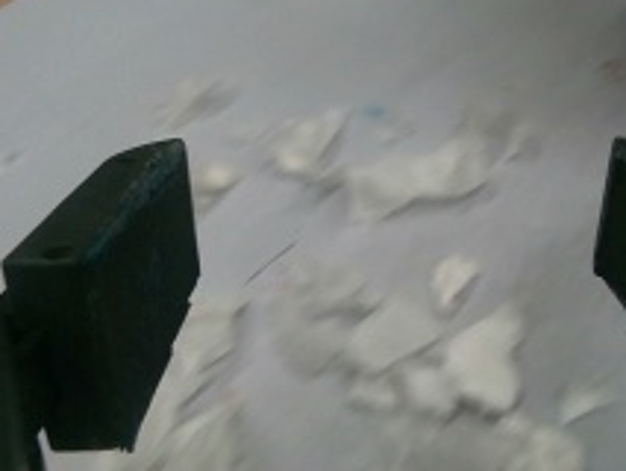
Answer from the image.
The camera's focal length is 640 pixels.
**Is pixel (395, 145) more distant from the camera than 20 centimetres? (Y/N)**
Y

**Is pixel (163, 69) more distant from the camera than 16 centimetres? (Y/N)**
Y

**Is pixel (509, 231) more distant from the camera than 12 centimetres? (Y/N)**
Y

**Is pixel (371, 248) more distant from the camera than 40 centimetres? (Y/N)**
N

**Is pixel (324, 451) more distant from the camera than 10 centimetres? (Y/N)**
Y

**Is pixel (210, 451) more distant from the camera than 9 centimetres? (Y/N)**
Y

